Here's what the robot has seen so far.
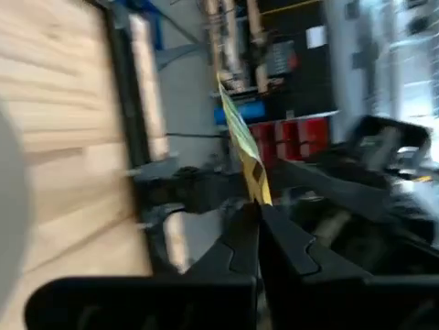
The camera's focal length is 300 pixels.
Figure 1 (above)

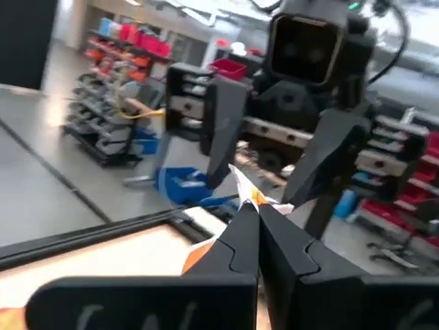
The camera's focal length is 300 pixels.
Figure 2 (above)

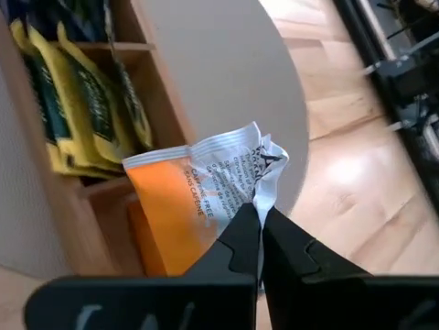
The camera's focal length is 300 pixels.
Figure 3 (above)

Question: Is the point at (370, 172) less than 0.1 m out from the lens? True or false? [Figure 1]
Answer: false

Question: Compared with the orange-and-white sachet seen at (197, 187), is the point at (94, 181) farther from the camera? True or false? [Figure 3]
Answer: true

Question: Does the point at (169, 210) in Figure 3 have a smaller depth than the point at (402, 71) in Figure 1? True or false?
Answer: true

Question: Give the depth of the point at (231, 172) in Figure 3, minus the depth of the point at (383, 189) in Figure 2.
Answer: -0.09 m

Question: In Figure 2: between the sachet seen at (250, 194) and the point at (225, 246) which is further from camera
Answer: the sachet seen at (250, 194)

